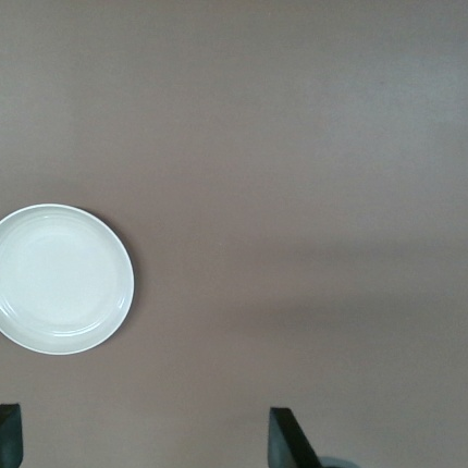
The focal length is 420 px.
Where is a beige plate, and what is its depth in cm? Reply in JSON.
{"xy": [54, 280], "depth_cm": 55.2}
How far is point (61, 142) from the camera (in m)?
0.514
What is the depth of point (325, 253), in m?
0.558
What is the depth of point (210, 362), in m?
0.593
